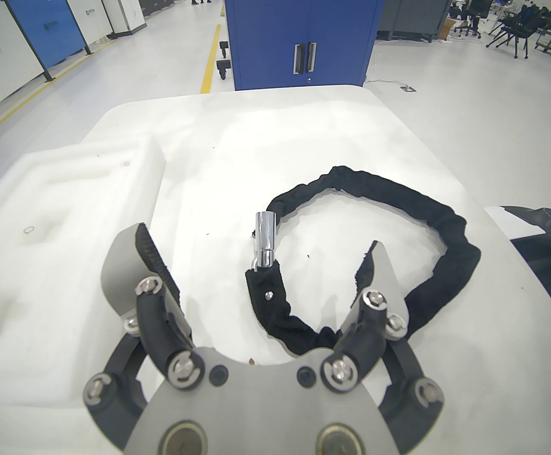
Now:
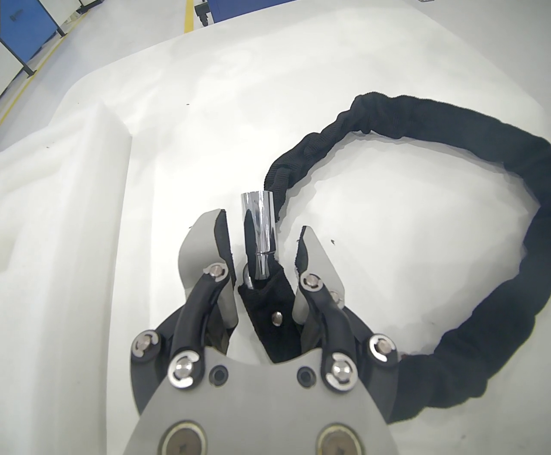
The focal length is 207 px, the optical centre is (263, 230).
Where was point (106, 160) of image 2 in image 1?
[149, 176]
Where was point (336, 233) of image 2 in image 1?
[311, 250]
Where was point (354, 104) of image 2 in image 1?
[331, 171]
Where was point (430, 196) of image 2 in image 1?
[374, 235]
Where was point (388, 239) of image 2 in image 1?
[344, 258]
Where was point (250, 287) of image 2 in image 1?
[256, 271]
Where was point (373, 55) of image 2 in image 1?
[350, 139]
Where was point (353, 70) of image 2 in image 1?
[335, 147]
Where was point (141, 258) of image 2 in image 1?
[166, 251]
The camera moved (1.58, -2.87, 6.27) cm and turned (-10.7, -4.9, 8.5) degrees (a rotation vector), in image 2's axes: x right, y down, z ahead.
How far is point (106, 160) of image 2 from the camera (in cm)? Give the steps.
Same point in image 1: (149, 176)
Lens distortion: too large to triangulate
Estimated depth ≈ 19.0 cm
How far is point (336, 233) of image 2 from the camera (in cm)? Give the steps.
Same point in image 1: (311, 250)
Lens distortion: small
Corrected for the turn = (311, 250) rotated by (10.7, 4.9, -8.5) degrees = (330, 202)
Disparity in y = 202 - 233 = -31 px
Pixels from centre = 202 - 230 = -28 px
Depth = (focal length * move down - pixels from centre * move ahead) / disparity = (207 * (-2.87) - (-28) * 6.27) / (-31) = (-594.09 - (-175.56)) / (-31) = -418.53 / (-31) = 13.5 cm
